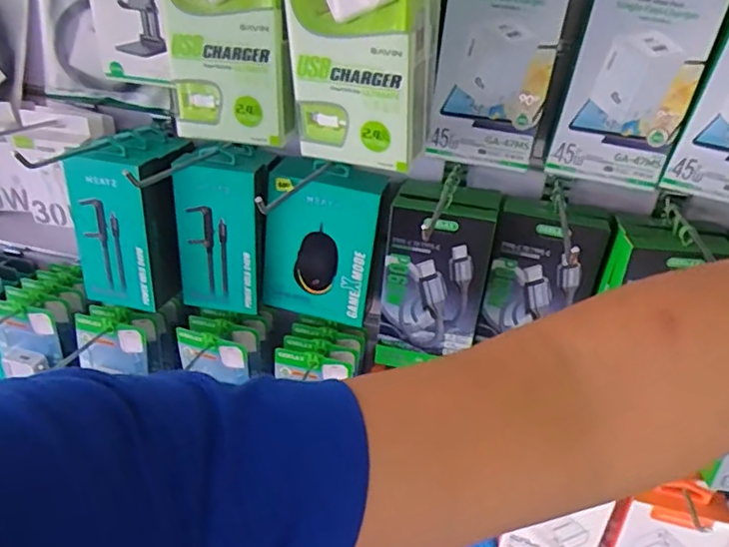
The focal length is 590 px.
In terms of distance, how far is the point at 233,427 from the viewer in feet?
0.726

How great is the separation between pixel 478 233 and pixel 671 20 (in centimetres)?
21.1

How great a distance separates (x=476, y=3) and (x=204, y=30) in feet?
0.632

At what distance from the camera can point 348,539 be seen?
21.8 centimetres

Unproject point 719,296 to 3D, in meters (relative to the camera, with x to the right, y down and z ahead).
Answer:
(0.167, 0.011, 0.277)

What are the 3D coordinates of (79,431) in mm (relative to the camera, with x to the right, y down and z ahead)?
(-93, 52, 193)

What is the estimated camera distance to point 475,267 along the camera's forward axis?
531 mm

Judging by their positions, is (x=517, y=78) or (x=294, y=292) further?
(x=294, y=292)

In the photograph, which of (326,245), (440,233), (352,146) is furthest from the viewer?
(326,245)

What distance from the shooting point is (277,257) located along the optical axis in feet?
1.926

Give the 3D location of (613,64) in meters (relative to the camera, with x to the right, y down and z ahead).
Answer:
(0.171, -0.144, 0.405)

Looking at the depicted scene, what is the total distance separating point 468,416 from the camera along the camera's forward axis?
0.248 metres

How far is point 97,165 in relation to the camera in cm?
53.2

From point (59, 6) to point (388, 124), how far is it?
1.314ft

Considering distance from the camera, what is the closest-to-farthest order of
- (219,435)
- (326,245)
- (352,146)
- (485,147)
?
(219,435) < (352,146) < (485,147) < (326,245)

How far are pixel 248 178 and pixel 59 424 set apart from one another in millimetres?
390

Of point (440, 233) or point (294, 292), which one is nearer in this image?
point (440, 233)

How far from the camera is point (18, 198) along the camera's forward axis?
0.627 meters

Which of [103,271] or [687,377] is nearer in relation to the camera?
[687,377]

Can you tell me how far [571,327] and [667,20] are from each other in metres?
0.239

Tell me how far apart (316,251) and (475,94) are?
22.6cm

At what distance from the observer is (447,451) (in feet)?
0.791

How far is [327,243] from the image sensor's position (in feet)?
1.903
